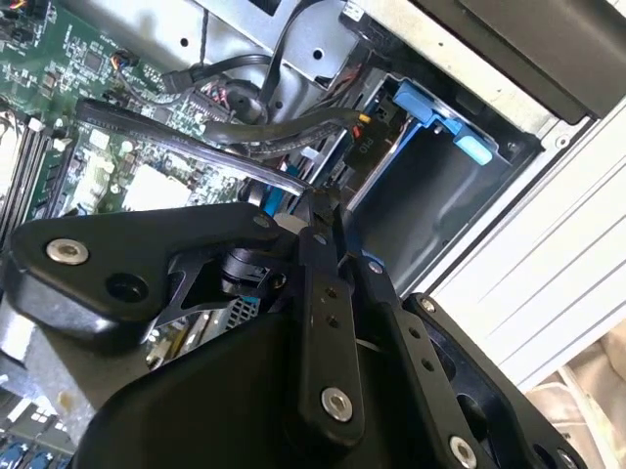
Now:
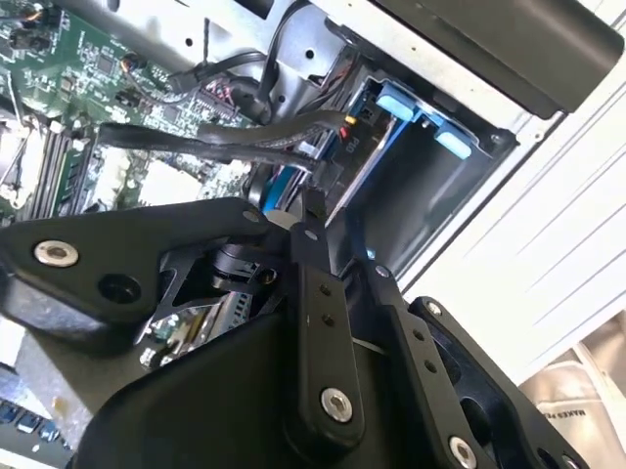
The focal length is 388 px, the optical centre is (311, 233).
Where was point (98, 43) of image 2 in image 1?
[86, 38]
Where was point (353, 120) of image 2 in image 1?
[368, 119]
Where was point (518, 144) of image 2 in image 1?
[543, 149]
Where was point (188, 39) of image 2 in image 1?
[183, 39]
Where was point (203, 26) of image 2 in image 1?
[202, 25]
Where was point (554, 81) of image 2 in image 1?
[584, 84]
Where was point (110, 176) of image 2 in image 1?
[91, 180]
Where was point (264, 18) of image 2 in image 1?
[271, 14]
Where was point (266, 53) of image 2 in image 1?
[272, 52]
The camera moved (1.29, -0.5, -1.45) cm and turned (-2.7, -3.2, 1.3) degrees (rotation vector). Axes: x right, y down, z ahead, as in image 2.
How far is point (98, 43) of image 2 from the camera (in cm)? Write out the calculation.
Same point in image 1: (86, 38)
Lens distortion: small
Without the rotation = (86, 38) rotated by (2.7, 3.2, -1.3) degrees = (105, 26)
Disparity in y = 26 − 43 = -17 px
Pixels from centre = 26 − 233 = -207 px
Depth = (focal length × move down − pixels from centre × move ahead) / disparity = (388 × (-0.5) − (-207) × (-1.45)) / (-17) = (-194 − 300.15) / (-17) = -494.15 / (-17) = 29.1 cm
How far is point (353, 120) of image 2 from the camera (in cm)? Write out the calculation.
Same point in image 1: (368, 119)
Lens distortion: small
Without the rotation = (368, 119) rotated by (2.7, 3.2, -1.3) degrees = (389, 96)
Disparity in x = 389 − 353 = 36 px
Pixels from centre = 389 − 311 = 78 px
Depth = (focal length × move right − pixels from centre × move ahead) / disparity = (388 × 1.29 − 78 × (-1.45)) / 36 = (500.52 − (-113.1)) / 36 = 613.62 / 36 = 17.0 cm
